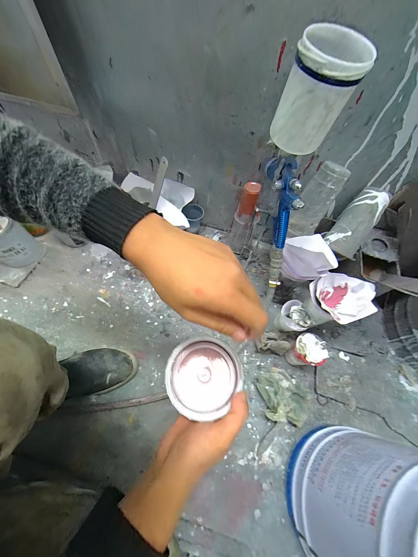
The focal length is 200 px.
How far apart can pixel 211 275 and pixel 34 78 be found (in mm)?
584

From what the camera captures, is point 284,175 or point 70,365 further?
point 70,365

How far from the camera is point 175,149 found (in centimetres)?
55.8

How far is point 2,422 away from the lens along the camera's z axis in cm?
15.1

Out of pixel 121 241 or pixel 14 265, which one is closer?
pixel 121 241

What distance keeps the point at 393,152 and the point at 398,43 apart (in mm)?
177

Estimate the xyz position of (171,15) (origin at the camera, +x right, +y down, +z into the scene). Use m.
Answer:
(-0.078, -0.548, 0.426)

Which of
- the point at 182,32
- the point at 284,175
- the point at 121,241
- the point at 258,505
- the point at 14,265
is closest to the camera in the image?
the point at 121,241

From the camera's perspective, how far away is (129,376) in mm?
503

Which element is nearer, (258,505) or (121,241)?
(121,241)

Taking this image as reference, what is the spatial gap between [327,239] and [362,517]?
48.3 cm

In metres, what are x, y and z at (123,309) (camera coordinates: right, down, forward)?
(-0.249, 0.090, 0.597)

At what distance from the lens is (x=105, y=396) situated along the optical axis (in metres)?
0.497

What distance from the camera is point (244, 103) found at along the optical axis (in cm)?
43.8

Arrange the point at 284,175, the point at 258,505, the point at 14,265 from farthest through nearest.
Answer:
the point at 14,265 → the point at 258,505 → the point at 284,175

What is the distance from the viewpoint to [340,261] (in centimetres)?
55.9

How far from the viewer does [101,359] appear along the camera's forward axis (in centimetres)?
49.6

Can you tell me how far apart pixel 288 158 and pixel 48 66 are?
1.549ft

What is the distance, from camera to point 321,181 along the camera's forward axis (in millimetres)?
460

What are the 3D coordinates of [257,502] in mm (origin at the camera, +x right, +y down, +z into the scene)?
(101, 467, 426)

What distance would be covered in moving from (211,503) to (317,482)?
0.225 m

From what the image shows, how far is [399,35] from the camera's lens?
0.994ft

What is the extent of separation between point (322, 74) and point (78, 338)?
0.706m
